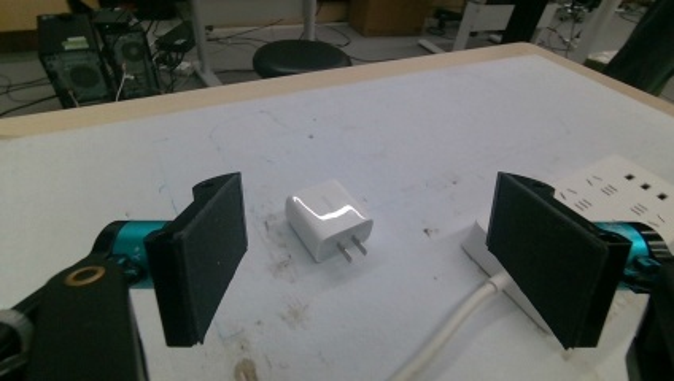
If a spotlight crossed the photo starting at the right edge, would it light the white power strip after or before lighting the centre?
before

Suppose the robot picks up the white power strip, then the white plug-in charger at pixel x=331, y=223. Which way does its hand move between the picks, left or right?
left

